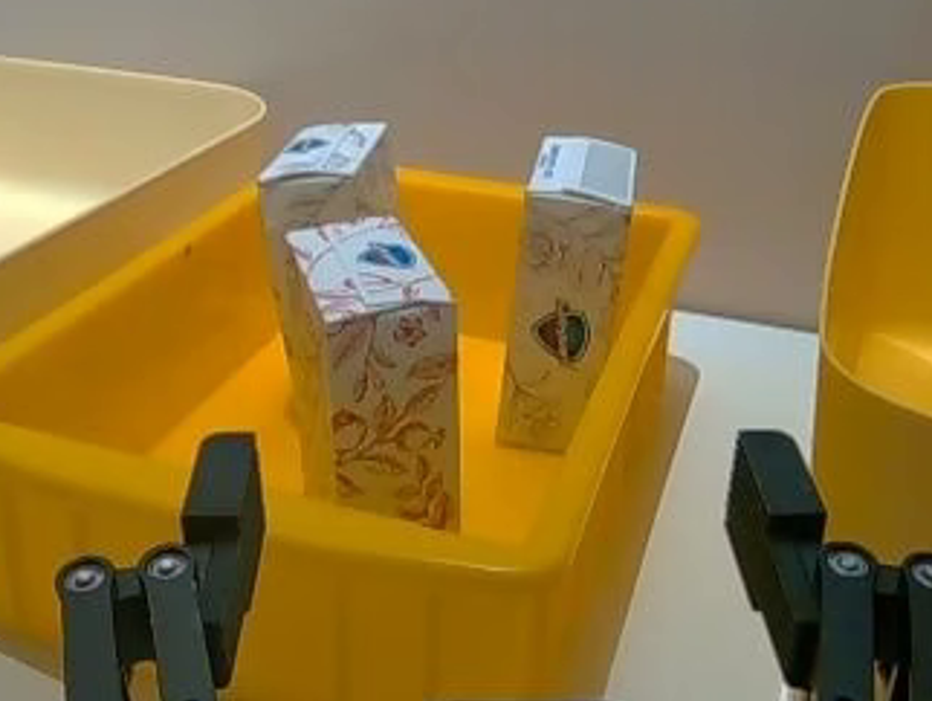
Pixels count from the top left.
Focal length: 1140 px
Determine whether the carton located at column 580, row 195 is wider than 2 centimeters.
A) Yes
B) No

A

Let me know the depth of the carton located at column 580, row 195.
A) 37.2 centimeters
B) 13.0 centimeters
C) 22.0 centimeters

A

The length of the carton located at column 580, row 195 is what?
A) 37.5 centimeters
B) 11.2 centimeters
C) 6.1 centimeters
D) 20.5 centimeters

B

